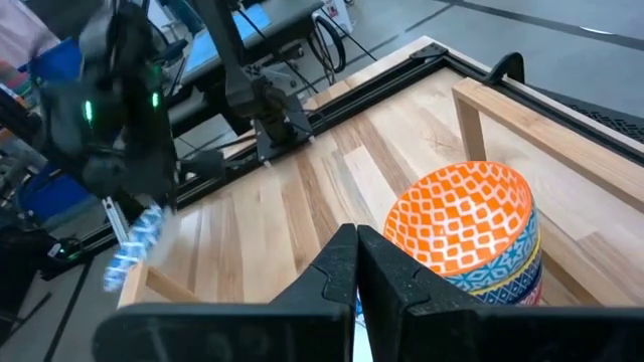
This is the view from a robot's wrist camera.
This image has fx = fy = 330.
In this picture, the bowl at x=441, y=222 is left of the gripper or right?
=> Right.
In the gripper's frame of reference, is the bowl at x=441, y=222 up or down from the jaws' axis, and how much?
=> Down: 8.0 cm.
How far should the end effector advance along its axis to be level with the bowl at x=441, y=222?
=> 16.4 cm.
